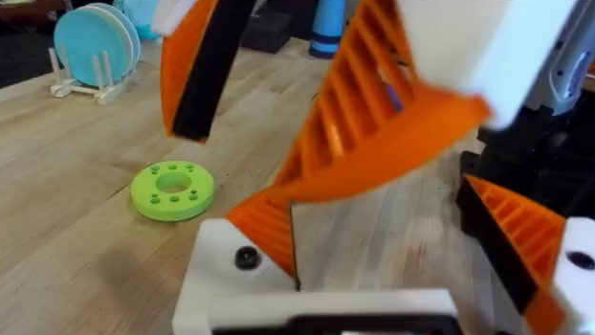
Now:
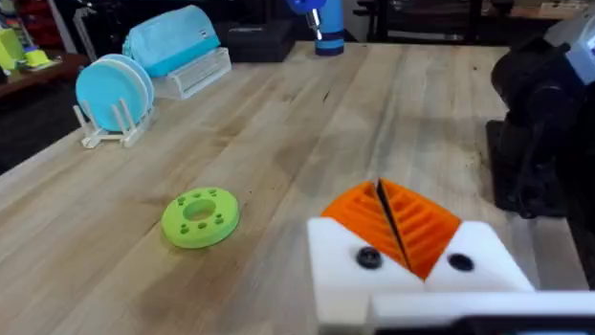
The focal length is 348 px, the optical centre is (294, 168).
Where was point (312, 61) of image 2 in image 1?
[304, 60]
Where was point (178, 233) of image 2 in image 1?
[147, 202]
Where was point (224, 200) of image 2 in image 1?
[200, 177]
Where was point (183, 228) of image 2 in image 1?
[153, 198]
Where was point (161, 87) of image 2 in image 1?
[146, 50]
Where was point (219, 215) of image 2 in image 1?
[194, 192]
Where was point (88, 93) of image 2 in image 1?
[67, 38]
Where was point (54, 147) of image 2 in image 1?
[16, 88]
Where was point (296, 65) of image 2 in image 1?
[288, 60]
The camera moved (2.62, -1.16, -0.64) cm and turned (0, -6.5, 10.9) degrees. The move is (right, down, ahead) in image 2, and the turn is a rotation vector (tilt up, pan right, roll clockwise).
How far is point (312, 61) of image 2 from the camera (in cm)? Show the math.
Match in image 1: (304, 60)
Lens distortion: small
Corrected for the turn = (304, 60) rotated by (0, 6.5, -10.9) degrees = (323, 56)
Disparity in x = 323 - 312 = 11 px
Pixels from centre = 323 - 294 = 29 px
Depth = (focal length × move right - pixels from centre × move ahead) / disparity = (348 × 2.62 - 29 × (-0.64)) / 11 = (911.76 - (-18.56)) / 11 = 930.32 / 11 = 84.6 cm
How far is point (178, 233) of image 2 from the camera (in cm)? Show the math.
Match in image 1: (147, 202)
Lens distortion: small
Corrected for the turn = (147, 202) rotated by (0, 6.5, -10.9) degrees = (200, 223)
Disparity in x = 200 - 178 = 22 px
Pixels from centre = 200 - 294 = -94 px
Depth = (focal length × move right - pixels from centre × move ahead) / disparity = (348 × 2.62 - (-94) × (-0.64)) / 22 = (911.76 - 60.16) / 22 = 851.6 / 22 = 38.7 cm
